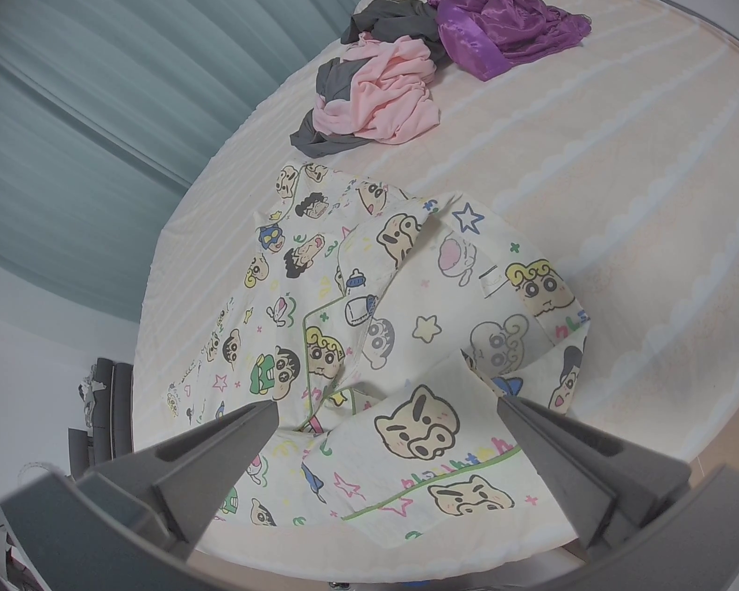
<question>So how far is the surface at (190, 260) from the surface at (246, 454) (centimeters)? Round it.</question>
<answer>69 cm.</answer>
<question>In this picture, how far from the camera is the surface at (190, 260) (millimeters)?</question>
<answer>571 mm.</answer>
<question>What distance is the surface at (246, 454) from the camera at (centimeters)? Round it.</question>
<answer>7 cm.</answer>
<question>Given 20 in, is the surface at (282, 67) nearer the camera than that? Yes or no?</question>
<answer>No.</answer>
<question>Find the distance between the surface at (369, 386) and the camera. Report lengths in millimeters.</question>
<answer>200 mm.</answer>
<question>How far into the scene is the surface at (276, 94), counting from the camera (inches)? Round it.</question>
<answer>30 in.</answer>
